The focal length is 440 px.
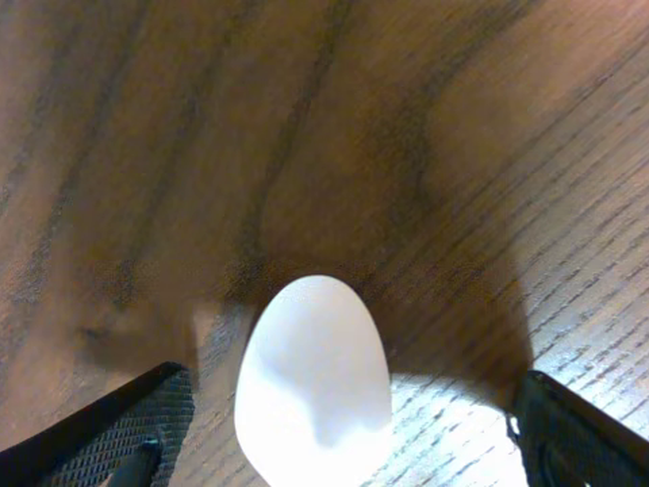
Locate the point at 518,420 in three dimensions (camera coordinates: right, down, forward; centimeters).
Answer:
(4.3, 3.9, 9.5)

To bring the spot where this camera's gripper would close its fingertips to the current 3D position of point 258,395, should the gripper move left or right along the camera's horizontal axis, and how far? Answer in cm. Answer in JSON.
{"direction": "left", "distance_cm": 2.0}

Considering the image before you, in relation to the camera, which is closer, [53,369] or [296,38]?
[296,38]

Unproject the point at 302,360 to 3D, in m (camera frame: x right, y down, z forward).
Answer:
(-0.005, 0.026, 0.097)

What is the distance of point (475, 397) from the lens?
9.6cm

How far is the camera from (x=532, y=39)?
77 mm

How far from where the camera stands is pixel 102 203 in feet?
0.313

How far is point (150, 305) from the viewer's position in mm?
100

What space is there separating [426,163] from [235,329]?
2.15 inches

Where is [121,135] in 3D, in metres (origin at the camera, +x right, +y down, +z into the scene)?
(-0.041, -0.022, 0.091)

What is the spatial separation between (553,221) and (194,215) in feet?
0.241

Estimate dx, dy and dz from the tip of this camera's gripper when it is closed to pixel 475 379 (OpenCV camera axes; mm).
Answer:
(28, -4, 0)

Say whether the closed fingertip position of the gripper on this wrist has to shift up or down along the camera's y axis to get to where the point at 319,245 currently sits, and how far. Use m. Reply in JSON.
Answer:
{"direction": "up", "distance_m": 0.034}

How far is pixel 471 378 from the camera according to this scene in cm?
9.5

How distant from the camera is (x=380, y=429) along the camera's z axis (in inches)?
3.89

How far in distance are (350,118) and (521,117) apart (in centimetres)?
3.2

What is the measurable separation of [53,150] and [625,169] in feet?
0.377

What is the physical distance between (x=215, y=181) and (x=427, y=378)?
0.204 ft

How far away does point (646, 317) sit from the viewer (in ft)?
0.286

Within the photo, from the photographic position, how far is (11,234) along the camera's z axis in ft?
0.327

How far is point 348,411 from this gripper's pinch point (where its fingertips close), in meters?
0.005

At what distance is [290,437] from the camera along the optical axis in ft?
0.334

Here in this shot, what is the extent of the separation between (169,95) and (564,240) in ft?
0.275

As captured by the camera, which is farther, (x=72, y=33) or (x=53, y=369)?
(x=53, y=369)
